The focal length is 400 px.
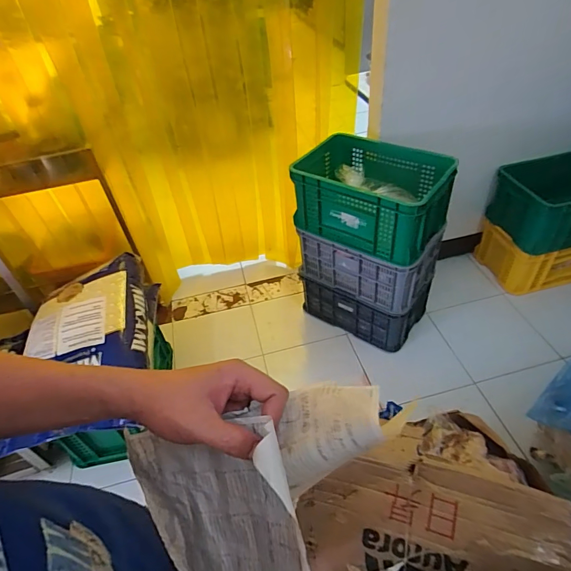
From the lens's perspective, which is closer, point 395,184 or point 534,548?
point 534,548

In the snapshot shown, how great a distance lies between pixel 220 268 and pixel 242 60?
987 mm

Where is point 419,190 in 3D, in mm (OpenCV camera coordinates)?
(488, -346, 1453)

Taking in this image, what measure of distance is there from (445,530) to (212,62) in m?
1.542

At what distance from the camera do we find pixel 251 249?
2094 mm

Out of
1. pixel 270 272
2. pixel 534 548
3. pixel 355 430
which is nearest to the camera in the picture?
pixel 355 430

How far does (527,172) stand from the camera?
162.0cm

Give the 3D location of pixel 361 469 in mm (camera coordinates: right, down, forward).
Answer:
(172, 418, 901)

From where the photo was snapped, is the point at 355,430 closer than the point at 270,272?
Yes

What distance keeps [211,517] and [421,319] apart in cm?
150.5

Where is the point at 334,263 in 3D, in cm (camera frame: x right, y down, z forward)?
(18.5, -8.3, 151.7)

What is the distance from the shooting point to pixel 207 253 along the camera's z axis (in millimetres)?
2101

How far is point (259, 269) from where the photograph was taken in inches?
80.81

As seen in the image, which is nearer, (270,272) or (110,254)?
(110,254)

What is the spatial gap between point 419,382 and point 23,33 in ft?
5.745

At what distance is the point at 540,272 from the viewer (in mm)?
1666

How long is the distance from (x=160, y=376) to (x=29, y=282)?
66.19 inches

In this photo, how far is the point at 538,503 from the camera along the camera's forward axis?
0.803 m

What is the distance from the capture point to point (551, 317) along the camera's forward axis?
1625 millimetres

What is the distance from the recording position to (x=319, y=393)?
34.3 cm

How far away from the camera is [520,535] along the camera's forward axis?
0.795 m

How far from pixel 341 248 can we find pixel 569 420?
83.0cm

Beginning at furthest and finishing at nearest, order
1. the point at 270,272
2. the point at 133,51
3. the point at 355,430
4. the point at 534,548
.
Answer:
1. the point at 270,272
2. the point at 133,51
3. the point at 534,548
4. the point at 355,430
